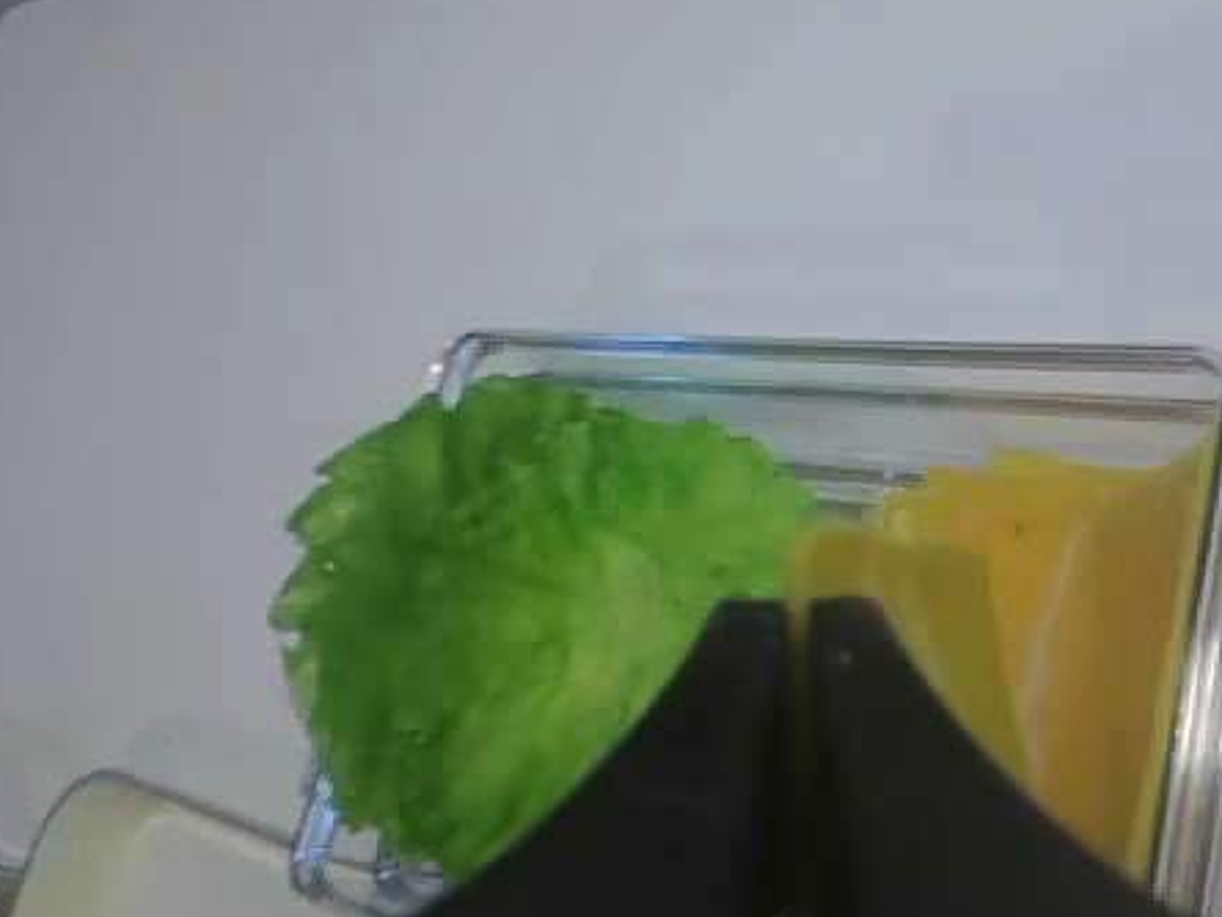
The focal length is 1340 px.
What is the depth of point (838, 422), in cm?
29.9
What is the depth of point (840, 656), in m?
0.104
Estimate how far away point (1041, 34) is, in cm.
35.8
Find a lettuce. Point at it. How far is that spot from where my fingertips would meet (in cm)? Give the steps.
Where the fingertips would meet: pixel (798, 699), depth ~ 12.2 cm
Lettuce: pixel (524, 549), depth ~ 32.2 cm
Forward = object depth - fingertip depth = 32.2 - 12.2 = 20.0 cm
Right of the fingertips ~ -6.6 cm
Down from the fingertips ~ 0.5 cm
Straight-line distance = sqrt(forward**2 + right**2 + down**2) = sqrt(20.0**2 + (-6.6)**2 + 0.5**2) = 21.1 cm
